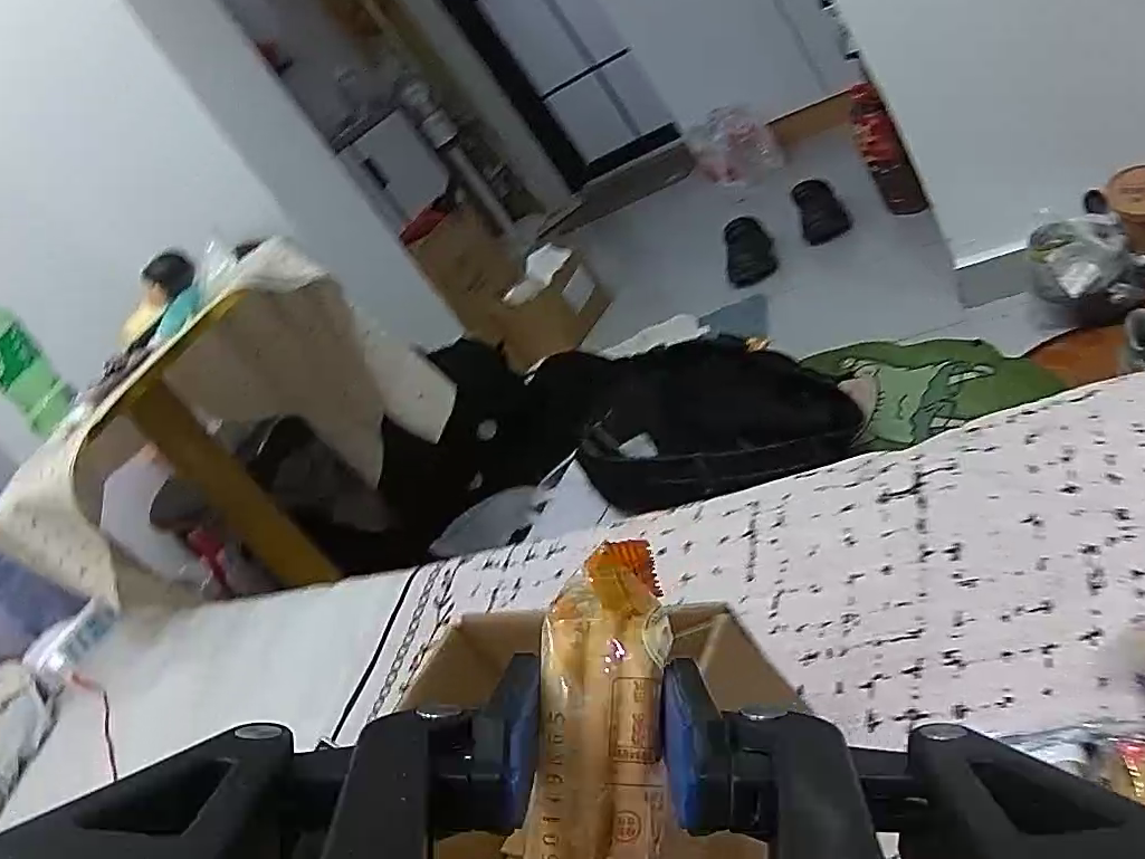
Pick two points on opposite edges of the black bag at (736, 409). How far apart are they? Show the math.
Real size ~ 38.3 cm
Edges: (578, 449), (835, 385)
Size in the image = sqrt((835 - 578)**2 + (449 - 385)**2) = 265 px
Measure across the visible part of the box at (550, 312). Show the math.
Real size ~ 22.1 cm
Edges: (514, 285), (585, 338)
Size in the image = sqrt((585 - 514)**2 + (338 - 285)**2) = 89 px
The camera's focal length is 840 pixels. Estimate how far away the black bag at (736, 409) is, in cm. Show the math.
Distance = focal length * real size / size in the image = 840 * 38.3 / 265 = 121.4 cm
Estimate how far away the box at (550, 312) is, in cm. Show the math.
Distance = focal length * real size / size in the image = 840 * 22.1 / 89 = 208.6 cm
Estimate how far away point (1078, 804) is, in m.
0.07
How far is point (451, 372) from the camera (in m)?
1.53
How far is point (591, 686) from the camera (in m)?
0.12
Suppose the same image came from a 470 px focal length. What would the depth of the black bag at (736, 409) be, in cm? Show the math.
Distance = focal length * real size / size in the image = 470 * 38.3 / 265 = 67.9 cm
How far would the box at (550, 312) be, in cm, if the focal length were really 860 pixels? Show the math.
Distance = focal length * real size / size in the image = 860 * 22.1 / 89 = 213.6 cm
